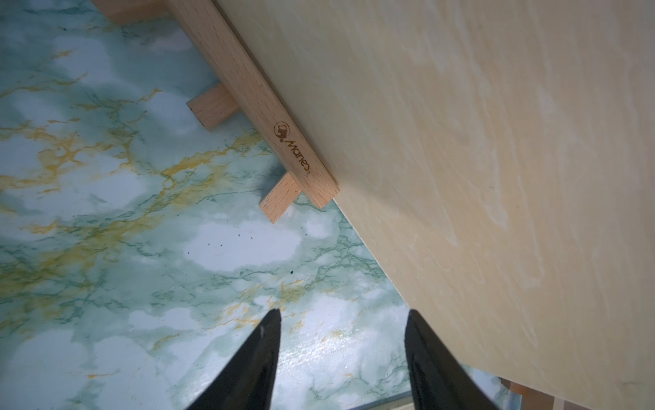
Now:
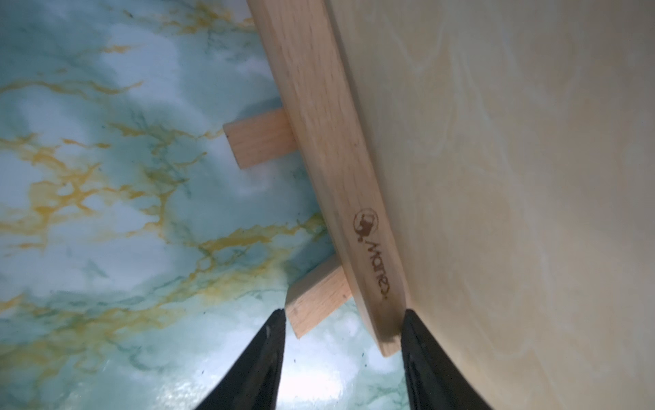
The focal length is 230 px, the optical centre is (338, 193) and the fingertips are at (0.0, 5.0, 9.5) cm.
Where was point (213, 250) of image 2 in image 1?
[171, 174]
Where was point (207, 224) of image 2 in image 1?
[161, 158]
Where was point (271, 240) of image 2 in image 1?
[210, 161]
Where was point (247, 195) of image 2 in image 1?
[184, 133]
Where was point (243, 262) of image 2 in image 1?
[195, 178]
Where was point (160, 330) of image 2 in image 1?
[151, 230]
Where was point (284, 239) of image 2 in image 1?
[220, 159]
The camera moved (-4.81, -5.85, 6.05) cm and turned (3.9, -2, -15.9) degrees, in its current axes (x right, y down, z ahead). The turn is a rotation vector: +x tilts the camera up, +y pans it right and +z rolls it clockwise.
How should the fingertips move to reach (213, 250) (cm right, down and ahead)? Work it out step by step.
Match in image 1: (171, 174)
Lens distortion: small
Without the rotation = (171, 174) rotated by (-3.9, 2, 15.9) degrees = (193, 147)
Disparity in y = 147 - 250 = -103 px
Pixels from centre = 147 - 193 = -46 px
Depth = (focal length * move down - pixels from centre * move ahead) / disparity = (230 * (-5.85) - (-46) * 6.05) / (-103) = (-1345.5 - (-278.3)) / (-103) = -1067.2 / (-103) = 10.4 cm
Right of the camera: about -5.7 cm
Down from the camera: about 2.4 cm
From the fingertips = (right, down, depth) - fingertips = (-5.7, 2.4, 10.4) - (0.0, 5.0, 9.5) = (-5.7, -2.6, 0.9) cm
Would the fingertips close on that exact spot? no
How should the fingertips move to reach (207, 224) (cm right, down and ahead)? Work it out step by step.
Match in image 1: (161, 158)
Lens distortion: small
Without the rotation = (161, 158) rotated by (-3.9, 2, 15.9) degrees = (189, 130)
Disparity in y = 130 - 224 = -94 px
Pixels from centre = 130 - 193 = -63 px
Depth = (focal length * move down - pixels from centre * move ahead) / disparity = (230 * (-5.85) - (-63) * 6.05) / (-94) = (-1345.5 - (-381.15)) / (-94) = -964.35 / (-94) = 10.3 cm
Right of the camera = (x - centre x) * depth / focal length = (207 - 338) * 10.3 / 230 = -5.9 cm
Down from the camera = (y - centre y) * depth / focal length = (224 - 193) * 10.3 / 230 = 1.4 cm
From the fingertips = (right, down, depth) - fingertips = (-5.9, 1.4, 10.3) - (0.0, 5.0, 9.5) = (-5.9, -3.6, 0.8) cm
Would the fingertips close on that exact spot? no
